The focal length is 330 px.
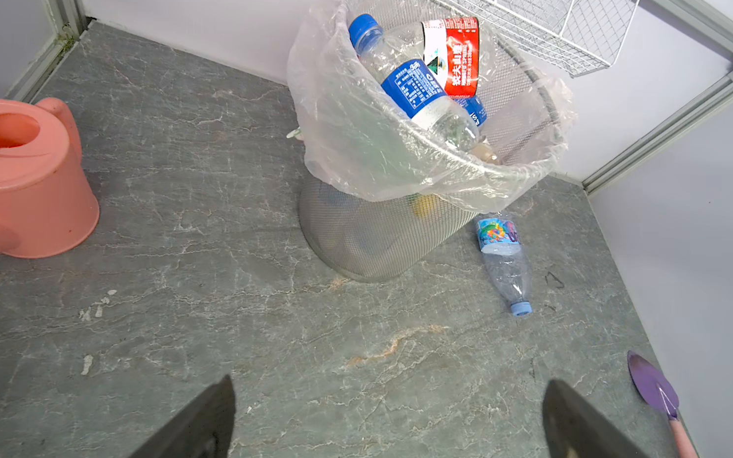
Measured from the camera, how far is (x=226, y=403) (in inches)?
3.80

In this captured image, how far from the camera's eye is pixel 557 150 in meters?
0.31

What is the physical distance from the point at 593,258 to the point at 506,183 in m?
0.62

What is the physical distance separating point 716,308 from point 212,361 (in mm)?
875

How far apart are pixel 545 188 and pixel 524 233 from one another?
0.19m

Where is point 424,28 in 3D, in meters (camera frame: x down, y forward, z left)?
(-0.203, 0.348, -0.064)

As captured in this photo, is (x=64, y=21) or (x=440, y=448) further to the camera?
(x=64, y=21)

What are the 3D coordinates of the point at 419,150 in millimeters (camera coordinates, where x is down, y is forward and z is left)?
(-58, 254, -41)

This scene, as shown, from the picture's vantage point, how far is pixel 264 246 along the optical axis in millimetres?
464

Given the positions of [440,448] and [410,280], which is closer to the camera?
[440,448]

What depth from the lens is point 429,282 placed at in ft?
1.77

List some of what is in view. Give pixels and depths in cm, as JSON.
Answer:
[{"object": "red-label bottle", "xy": [457, 57], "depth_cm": 35.6}, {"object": "pink watering can", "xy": [4, 179], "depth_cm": 28.2}]

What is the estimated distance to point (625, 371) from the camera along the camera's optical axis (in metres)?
0.61

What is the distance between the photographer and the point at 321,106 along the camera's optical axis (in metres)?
0.27

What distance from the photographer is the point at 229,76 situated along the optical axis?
58.7 centimetres

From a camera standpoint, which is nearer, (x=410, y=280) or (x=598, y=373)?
(x=410, y=280)

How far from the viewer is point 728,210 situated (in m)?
0.62

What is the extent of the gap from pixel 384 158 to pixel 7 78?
0.55 metres
